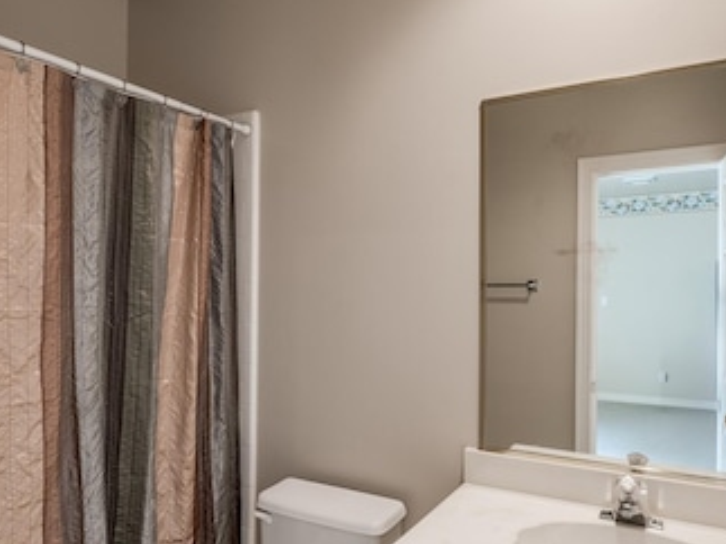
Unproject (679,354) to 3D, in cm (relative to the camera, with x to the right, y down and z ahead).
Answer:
(77, 20, 134)

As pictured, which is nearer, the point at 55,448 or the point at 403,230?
the point at 55,448

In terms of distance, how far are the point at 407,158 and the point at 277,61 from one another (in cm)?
65

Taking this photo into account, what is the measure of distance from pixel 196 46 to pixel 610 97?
155cm

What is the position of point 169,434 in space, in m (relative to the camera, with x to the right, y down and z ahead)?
(-0.59, 0.50, 1.74)

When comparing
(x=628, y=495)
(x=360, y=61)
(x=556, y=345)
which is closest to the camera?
(x=628, y=495)

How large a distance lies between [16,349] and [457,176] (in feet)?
4.05

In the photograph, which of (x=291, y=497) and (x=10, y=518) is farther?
(x=291, y=497)

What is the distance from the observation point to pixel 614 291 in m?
1.43

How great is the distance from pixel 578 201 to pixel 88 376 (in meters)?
1.38

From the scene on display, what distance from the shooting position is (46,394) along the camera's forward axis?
1451 mm

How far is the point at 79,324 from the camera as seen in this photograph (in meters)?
1.51

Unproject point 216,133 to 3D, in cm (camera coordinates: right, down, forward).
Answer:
(-49, -47, 195)

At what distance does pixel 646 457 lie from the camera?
1.34 metres

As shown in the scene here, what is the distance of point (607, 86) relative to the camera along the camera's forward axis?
4.70 ft

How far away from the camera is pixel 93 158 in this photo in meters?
1.57

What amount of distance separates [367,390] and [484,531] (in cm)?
62

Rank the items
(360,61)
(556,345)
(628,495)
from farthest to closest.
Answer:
(360,61) > (556,345) > (628,495)

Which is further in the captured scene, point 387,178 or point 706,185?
point 387,178

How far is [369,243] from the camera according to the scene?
5.86 ft

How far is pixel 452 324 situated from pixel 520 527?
0.57m

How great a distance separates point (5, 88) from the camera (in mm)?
1393

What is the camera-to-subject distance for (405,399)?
5.61 feet
